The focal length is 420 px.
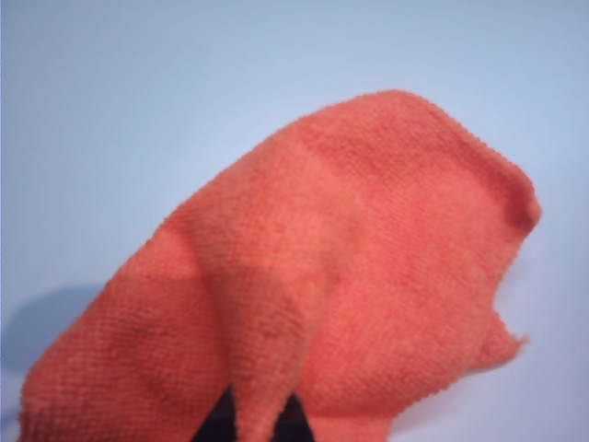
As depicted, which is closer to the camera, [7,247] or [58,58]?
[7,247]

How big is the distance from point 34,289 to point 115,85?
9.0 centimetres

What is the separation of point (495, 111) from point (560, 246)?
0.201ft

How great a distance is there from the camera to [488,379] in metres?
0.137

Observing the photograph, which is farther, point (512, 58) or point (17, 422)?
point (512, 58)

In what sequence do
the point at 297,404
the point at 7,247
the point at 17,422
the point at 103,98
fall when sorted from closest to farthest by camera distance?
the point at 297,404 → the point at 17,422 → the point at 7,247 → the point at 103,98

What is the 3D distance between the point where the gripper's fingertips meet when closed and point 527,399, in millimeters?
93

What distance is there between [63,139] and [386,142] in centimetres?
13.0

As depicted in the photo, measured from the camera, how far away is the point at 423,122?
133 millimetres

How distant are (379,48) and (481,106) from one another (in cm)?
5.2

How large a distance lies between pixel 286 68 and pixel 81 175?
0.315 feet

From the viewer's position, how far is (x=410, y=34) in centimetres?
19.3

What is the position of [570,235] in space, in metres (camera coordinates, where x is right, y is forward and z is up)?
(0.100, 0.156, -0.005)

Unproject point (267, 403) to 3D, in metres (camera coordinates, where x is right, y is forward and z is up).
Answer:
(-0.007, 0.088, -0.038)

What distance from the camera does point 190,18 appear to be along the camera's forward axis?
196mm

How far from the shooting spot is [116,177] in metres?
0.165

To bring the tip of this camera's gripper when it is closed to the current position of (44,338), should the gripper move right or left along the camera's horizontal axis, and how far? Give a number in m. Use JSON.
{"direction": "left", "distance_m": 0.078}

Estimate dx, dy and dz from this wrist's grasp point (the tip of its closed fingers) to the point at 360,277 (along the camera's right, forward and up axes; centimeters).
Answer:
(2.7, 3.5, 2.1)

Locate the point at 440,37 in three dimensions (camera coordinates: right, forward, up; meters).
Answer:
(0.063, 0.193, 0.085)

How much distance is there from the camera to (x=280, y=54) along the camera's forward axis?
0.188 m

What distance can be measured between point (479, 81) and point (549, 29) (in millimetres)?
48

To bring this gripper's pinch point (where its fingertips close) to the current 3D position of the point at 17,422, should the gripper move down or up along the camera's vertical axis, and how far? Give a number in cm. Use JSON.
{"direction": "down", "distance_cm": 2.5}

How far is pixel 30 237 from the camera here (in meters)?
0.155

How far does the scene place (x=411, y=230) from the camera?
13.9 cm

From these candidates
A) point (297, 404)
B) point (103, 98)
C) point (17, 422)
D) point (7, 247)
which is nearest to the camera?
point (297, 404)

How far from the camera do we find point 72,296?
0.482ft
